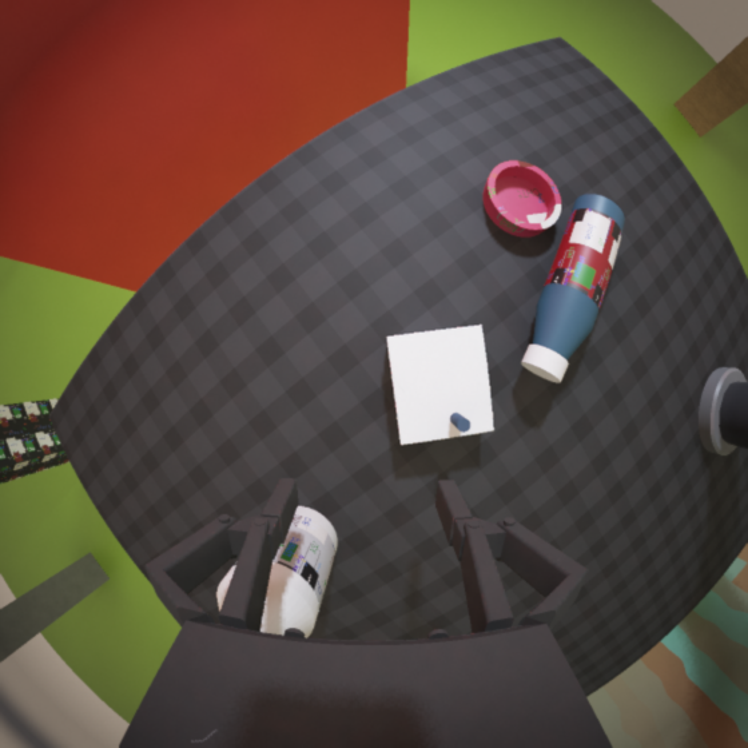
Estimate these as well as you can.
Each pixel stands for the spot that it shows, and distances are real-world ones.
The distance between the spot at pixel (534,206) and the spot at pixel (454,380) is 6.1 inches.
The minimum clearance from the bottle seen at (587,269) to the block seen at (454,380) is 1.1 inches.
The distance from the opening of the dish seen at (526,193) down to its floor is 0.6 inches.
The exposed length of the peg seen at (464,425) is 0.9 inches.
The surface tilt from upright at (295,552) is 0°.
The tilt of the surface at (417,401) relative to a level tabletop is 0°.
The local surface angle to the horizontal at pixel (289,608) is 59°.
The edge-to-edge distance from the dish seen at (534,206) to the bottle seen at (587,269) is 0.3 inches.
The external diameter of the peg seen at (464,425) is 0.3 inches.
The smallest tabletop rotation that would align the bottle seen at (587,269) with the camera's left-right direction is 63°.
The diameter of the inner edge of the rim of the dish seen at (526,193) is 2.0 inches.
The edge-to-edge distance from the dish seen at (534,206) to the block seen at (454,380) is 3.2 inches.
